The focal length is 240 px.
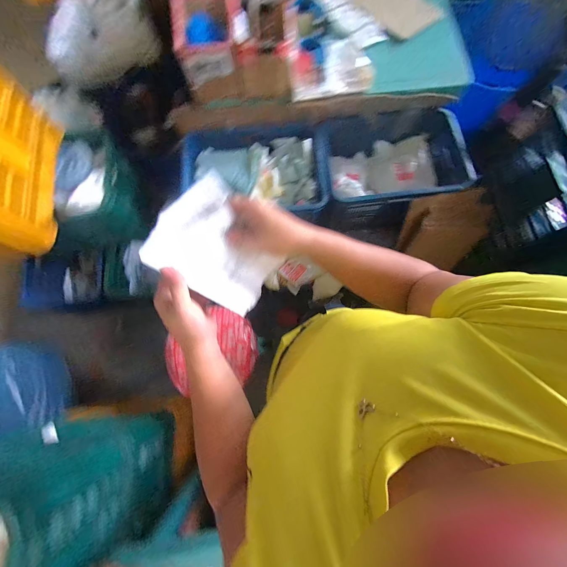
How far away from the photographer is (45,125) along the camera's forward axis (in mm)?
852

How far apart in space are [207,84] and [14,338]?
1292 mm

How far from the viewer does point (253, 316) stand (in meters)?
1.135

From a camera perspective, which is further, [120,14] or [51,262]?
[120,14]

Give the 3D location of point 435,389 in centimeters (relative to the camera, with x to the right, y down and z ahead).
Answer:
(10.3, 7.2, 16.2)

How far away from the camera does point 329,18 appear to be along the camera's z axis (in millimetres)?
909

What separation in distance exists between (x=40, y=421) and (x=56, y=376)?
206mm

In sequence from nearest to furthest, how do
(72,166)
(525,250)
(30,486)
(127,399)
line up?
1. (30,486)
2. (525,250)
3. (72,166)
4. (127,399)

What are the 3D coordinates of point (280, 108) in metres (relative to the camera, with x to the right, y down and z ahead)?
(-0.010, -0.634, 0.866)

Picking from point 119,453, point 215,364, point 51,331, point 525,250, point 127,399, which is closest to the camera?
point 215,364

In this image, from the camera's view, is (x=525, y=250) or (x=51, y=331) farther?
(x=51, y=331)

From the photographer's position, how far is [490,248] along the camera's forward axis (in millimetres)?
834

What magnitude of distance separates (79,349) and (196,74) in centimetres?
138.2

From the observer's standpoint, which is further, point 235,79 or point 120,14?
point 120,14

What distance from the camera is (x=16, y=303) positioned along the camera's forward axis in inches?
41.71

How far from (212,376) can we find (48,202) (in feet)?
3.191

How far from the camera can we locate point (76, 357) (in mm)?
1242

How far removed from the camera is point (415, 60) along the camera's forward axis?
1.001m

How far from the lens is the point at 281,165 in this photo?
0.921 metres

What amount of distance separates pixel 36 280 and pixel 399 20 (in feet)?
6.837

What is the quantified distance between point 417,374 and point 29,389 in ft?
4.593

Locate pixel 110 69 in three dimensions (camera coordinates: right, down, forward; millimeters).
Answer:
(-1072, -1327, 1477)

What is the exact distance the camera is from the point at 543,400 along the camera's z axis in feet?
0.423
